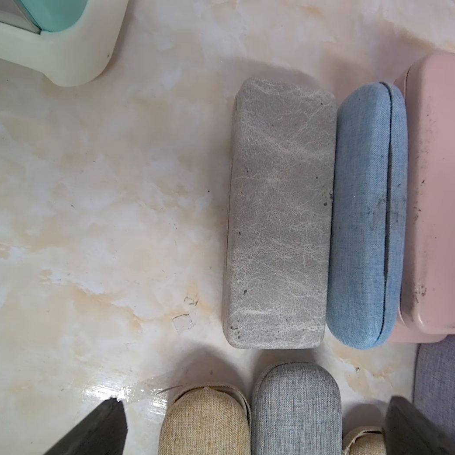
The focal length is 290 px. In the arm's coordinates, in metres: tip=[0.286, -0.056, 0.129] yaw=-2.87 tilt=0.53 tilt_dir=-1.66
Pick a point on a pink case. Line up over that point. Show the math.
Pink case: pixel (452, 86)
Spot straight below the gripper: (216, 334)
Gap right in the picture ≈ 0.135 m
Gap up in the picture ≈ 0.146 m
Picture right, in the arm's axes = (cos(yaw), sin(yaw)) = (cos(-2.87), sin(-2.87)) = (-0.963, -0.268)
Picture up, in the arm's axes = (-sin(yaw), cos(yaw)) = (0.268, -0.963)
Move = gap right × picture right + gap up × picture up = 0.135 × (-0.963, -0.268) + 0.146 × (0.268, -0.963) = (-0.091, -0.177) m
Goal = tip + move = (0.286, -0.056) + (-0.091, -0.177) = (0.195, -0.233) m
Distance to move = √((-0.091)² + (-0.177)²) = 0.199 m
Already lined up (within 0.02 m)? 0.199 ≥ 0.02, so no
